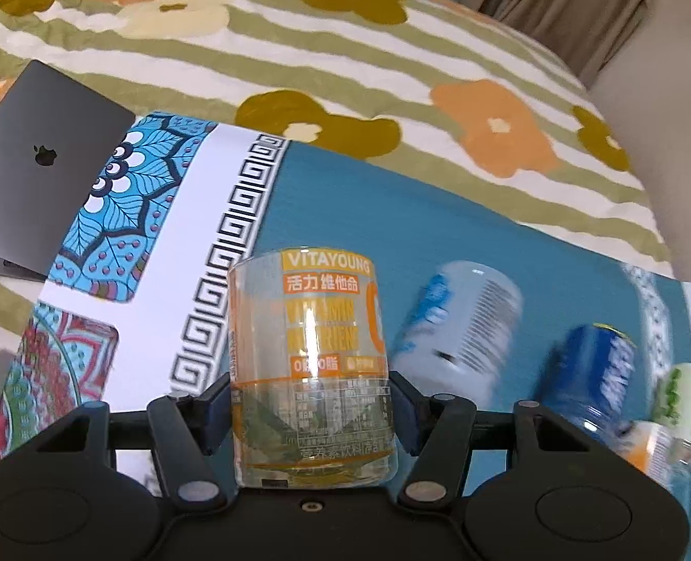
What depth does the camera see the point at (160, 62) at? (Unit: cm) A rough figure will do. Digits only.
Answer:
54
camera to the grey laptop at (31, 173) distance pls
(Unit: cm) A rough figure will do. Digits only.
Answer:
34
Say whether the point at (241, 384) is located less than 5 cm from the camera that shot this.
Answer:
nope
